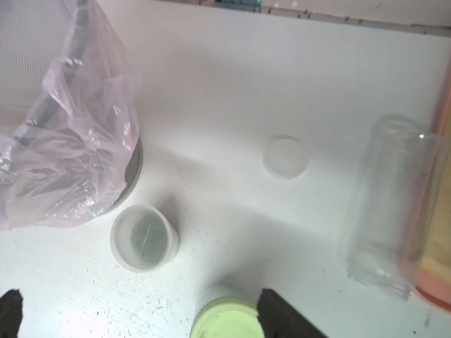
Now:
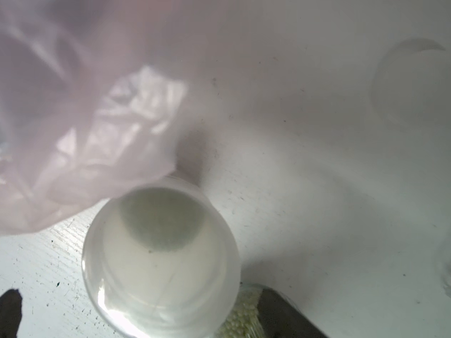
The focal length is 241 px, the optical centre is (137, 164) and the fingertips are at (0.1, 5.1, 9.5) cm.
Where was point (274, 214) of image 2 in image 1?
[228, 242]
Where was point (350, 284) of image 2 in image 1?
[290, 284]
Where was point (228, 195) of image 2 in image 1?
[197, 233]
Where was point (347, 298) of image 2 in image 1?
[291, 295]
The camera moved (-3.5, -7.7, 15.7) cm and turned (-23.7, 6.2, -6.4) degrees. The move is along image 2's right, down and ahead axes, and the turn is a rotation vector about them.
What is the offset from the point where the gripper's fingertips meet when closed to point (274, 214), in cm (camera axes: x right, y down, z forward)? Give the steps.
Same point in image 1: (228, 242)
Lens distortion: small
Without the rotation = (228, 242) rotated by (23.7, -6.2, 6.4) degrees = (192, 146)
Disparity in x = 192 − 274 = -82 px
Pixels from centre = 192 − 137 = 55 px
Depth = (focal length × move right − pixels from centre × move ahead) ÷ disparity = (241 × (-3.5) − 55 × 15.7) ÷ (-82) = (-843.5 − 863.5) ÷ (-82) = -1707 ÷ (-82) = 20.8 cm
Right of the camera ≈ 11.8 cm
Down from the camera ≈ 4.0 cm
Offset = (right, down, depth) − fingertips = (11.8, 4.0, 20.8) − (0.1, 5.1, 9.5) = (11.7, -1.1, 11.3) cm
Would closing now pinch that exact spot? no
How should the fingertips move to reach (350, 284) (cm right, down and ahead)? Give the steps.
Same point in image 1: (290, 284)
Lens distortion: small
Without the rotation = (290, 284) rotated by (23.7, -6.2, 6.4) degrees = (235, 185)
Disparity in x = 235 − 350 = -115 px
Pixels from centre = 235 − 137 = 98 px
Depth = (focal length × move right − pixels from centre × move ahead) ÷ disparity = (241 × (-3.5) − 98 × 15.7) ÷ (-115) = (-843.5 − 1538.6) ÷ (-115) = -2382.1 ÷ (-115) = 20.7 cm
Right of the camera ≈ 18.3 cm
Down from the camera ≈ 9.6 cm
Offset = (right, down, depth) − fingertips = (18.3, 9.6, 20.7) − (0.1, 5.1, 9.5) = (18.2, 4.5, 11.2) cm
Would closing now pinch that exact spot? no
